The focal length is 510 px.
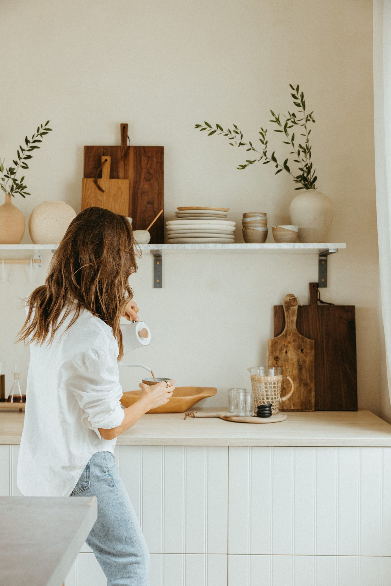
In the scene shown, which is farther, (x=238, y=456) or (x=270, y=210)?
(x=270, y=210)

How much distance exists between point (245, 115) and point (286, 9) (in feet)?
1.66

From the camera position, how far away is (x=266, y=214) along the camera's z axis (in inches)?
85.6

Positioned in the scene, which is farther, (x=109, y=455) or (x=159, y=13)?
(x=159, y=13)

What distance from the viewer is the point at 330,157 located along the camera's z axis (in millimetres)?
2270

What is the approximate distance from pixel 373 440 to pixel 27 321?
3.87 feet

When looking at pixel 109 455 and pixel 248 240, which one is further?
pixel 248 240

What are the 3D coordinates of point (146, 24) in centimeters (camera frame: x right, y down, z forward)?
(-22, -122, 230)

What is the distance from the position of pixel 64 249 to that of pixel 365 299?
143cm

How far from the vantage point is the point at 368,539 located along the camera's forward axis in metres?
1.70

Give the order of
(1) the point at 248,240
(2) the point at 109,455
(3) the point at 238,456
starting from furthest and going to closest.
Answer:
(1) the point at 248,240 → (3) the point at 238,456 → (2) the point at 109,455

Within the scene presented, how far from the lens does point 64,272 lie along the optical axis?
136 cm

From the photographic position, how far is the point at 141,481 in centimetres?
172

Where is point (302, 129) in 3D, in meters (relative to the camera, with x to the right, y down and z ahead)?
(0.48, -0.74, 2.28)

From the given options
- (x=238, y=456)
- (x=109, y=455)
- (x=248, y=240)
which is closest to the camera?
(x=109, y=455)

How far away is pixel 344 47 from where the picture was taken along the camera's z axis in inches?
89.1

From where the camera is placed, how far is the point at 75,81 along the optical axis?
2311mm

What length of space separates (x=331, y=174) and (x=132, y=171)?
894 mm

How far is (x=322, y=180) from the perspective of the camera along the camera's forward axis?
2273 mm

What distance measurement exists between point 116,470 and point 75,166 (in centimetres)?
144

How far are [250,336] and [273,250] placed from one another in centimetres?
40

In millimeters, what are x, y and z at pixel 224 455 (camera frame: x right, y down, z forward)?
(97, 553, 1716)

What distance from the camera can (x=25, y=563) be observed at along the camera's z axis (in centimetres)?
51
